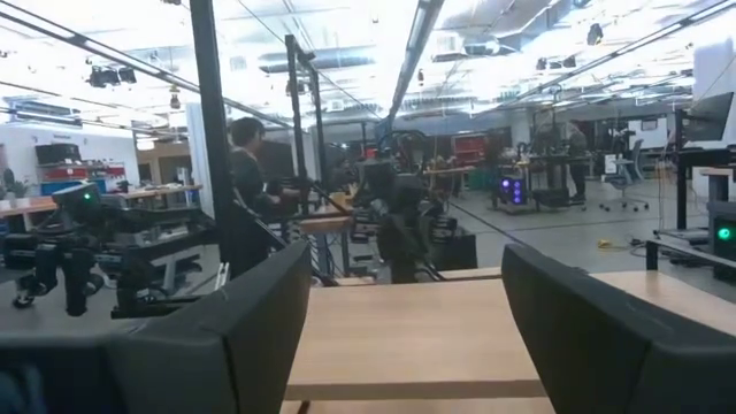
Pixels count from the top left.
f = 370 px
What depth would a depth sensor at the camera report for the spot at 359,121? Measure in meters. 3.98
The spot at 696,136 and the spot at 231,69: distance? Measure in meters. 4.30
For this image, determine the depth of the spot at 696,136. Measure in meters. 3.05
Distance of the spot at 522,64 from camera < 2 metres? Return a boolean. False
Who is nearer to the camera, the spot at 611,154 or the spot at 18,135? spot at 18,135
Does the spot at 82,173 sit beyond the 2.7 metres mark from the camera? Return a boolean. True
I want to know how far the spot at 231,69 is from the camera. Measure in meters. 3.89
